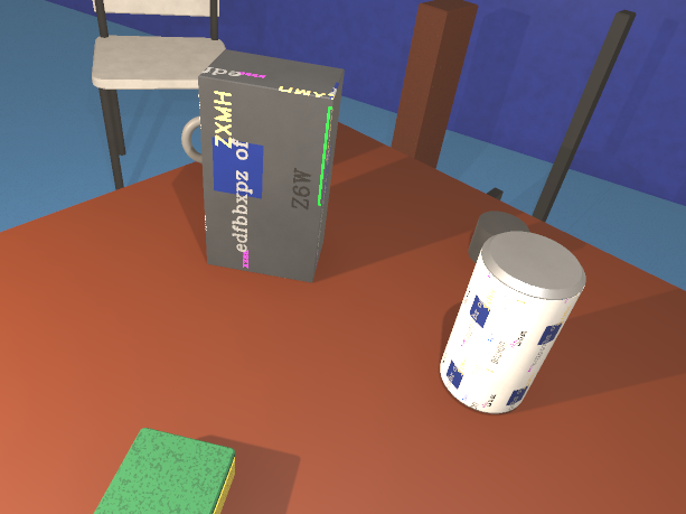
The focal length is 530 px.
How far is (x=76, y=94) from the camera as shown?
8.307 feet

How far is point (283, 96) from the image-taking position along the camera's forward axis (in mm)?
374

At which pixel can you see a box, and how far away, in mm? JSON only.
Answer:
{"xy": [268, 161], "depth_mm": 408}

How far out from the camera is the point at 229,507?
1.031 ft

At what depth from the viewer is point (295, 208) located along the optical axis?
43.1 cm

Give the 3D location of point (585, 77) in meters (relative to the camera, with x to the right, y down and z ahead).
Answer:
(1.052, -0.776, 2.319)

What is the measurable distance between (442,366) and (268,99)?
234mm

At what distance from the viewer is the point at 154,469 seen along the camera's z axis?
11.79 inches

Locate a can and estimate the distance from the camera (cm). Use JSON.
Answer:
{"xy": [509, 319], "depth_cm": 33.1}

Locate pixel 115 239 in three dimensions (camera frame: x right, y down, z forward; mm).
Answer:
(-210, -17, 492)

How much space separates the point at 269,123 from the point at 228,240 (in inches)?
4.63

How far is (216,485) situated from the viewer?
29.7 cm

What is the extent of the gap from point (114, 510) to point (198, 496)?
1.68 inches

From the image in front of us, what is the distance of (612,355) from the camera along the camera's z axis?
0.45 meters

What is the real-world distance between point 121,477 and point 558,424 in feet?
0.97

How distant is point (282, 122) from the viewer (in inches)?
15.21

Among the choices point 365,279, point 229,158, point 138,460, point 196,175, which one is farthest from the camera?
point 196,175

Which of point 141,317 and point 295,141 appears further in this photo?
point 141,317

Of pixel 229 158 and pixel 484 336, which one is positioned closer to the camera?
pixel 484 336
